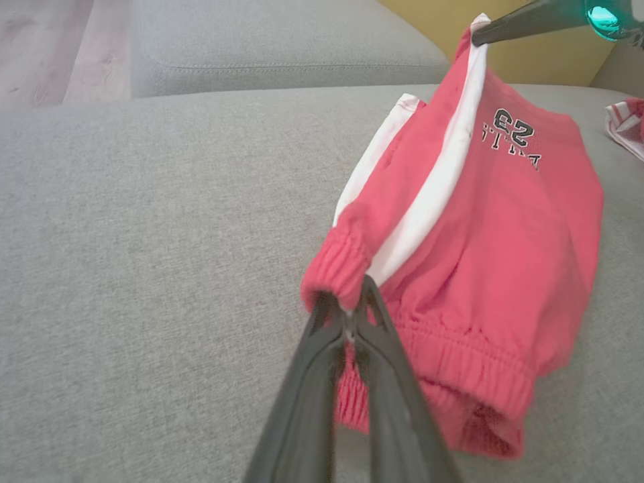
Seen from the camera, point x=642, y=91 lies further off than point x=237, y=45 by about 10 cm.
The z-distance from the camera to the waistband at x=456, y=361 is 11 cm.
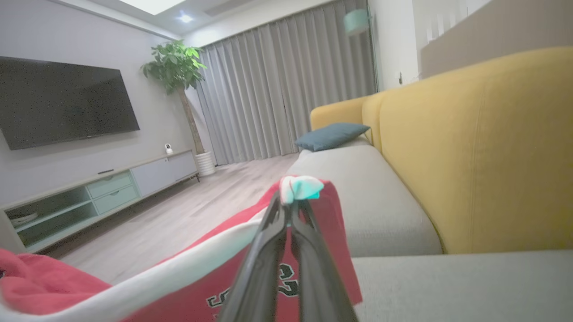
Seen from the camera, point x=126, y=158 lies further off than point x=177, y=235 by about 95 cm.
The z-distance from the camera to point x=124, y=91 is 251 cm.
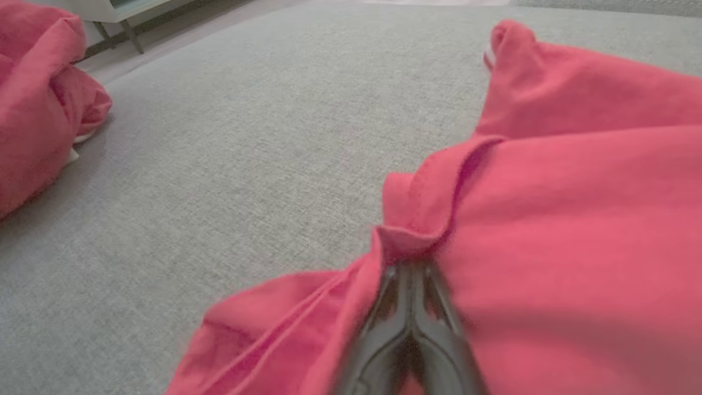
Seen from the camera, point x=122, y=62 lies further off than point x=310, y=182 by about 169 cm.
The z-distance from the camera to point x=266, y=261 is 14 cm.
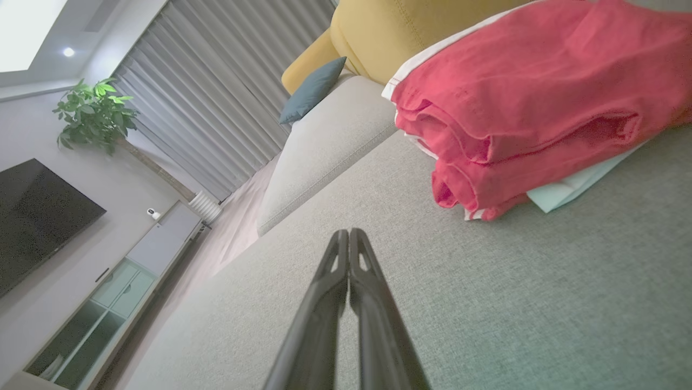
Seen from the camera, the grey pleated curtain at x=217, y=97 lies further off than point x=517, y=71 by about 323 cm.
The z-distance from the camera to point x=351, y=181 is 40 cm.
